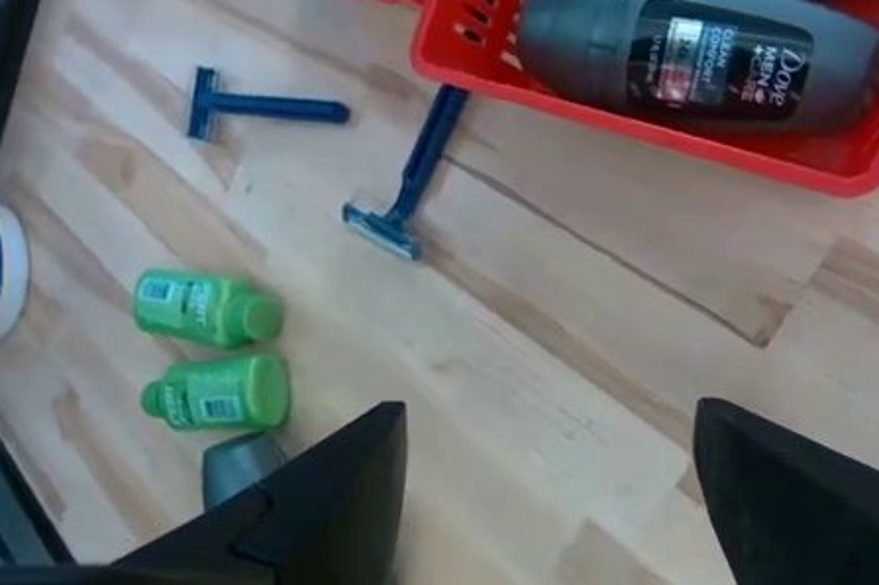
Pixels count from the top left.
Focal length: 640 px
(1) Does the right side of the frame lie nearer to the green bottle located at <206, 309> than the left side does?
Solution: no
(2) If the green bottle located at <206, 309> and the grey rounded bottle located at <699, 53> were accidentally swapped, on which side of the green bottle located at <206, 309> would the grey rounded bottle located at <699, 53> then be, left or right?
Solution: left
(3) If this photo were mirrored side-to-side, on which side of centre would the grey rounded bottle located at <699, 53> be: right or left?
Solution: left
(4) If the photo were read like a map with north at the top, which of the green bottle located at <206, 309> or the grey rounded bottle located at <699, 53> would be further north?
Solution: the grey rounded bottle
